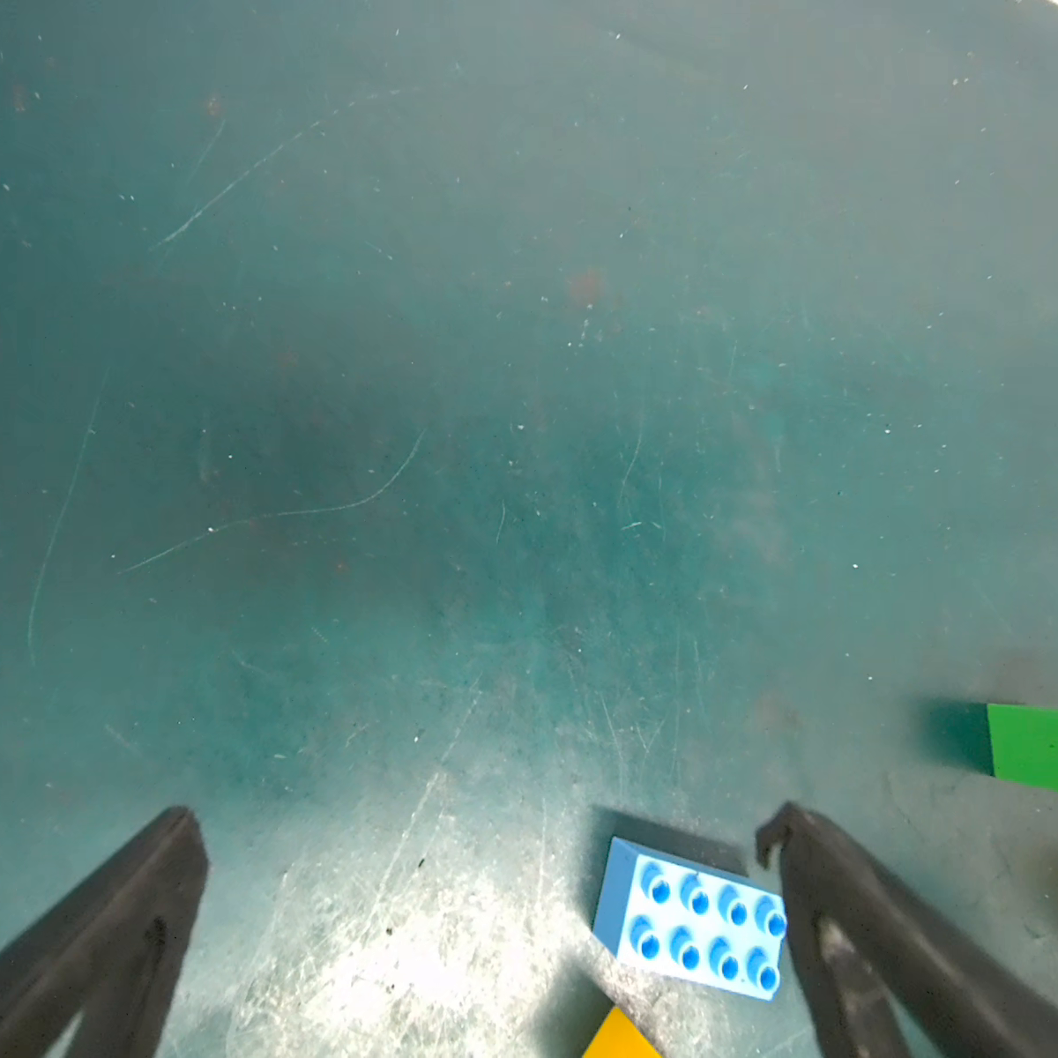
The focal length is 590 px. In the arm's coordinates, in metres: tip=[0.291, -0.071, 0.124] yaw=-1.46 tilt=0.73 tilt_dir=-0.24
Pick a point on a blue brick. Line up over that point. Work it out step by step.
Blue brick: at (692, 914)
Spot straight below the gripper: (390, 746)
Error right in the picture: about 0.100 m
Error up in the picture: about -0.052 m
Picture right, in the arm's axes = (cos(yaw), sin(yaw)) = (cos(-1.46), sin(-1.46)) = (0.111, -0.994)
Picture up, in the arm's axes = (-sin(yaw), cos(yaw)) = (0.994, 0.111)
Move = error right * picture right + error up * picture up = 0.100 * (0.111, -0.994) + (-0.052) * (0.994, 0.111) = (-0.041, -0.105) m
New position = tip + move = (0.291, -0.071) + (-0.041, -0.105) = (0.250, -0.176) m
Length of the move = sqrt((-0.041)^2 + (-0.105)^2) = 0.113 m
Already lined up (within 0.02 m)? 0.113 >= 0.02, so no
